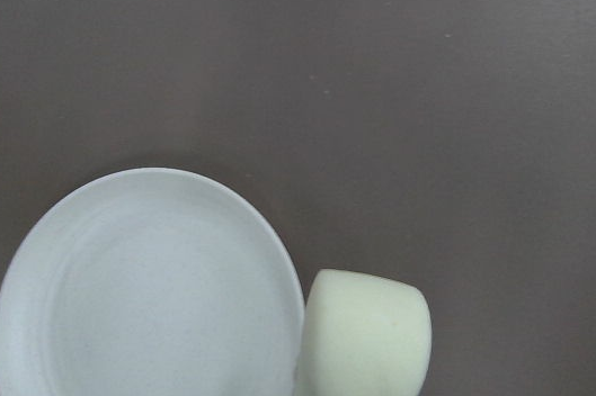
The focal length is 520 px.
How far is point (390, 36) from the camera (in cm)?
35.2
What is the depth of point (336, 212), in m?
0.333
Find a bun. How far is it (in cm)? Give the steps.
Pixel: (367, 336)
Edges: (303, 339), (431, 351)
Size in pixels = sqrt((431 - 303)^2 + (351 - 339)^2) = 129 px
Actual size ≈ 4.2 cm
Distance from the camera = focal length * actual size / size in pixels = 520 * 4.2 / 129 = 16.9 cm
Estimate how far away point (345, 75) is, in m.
0.351
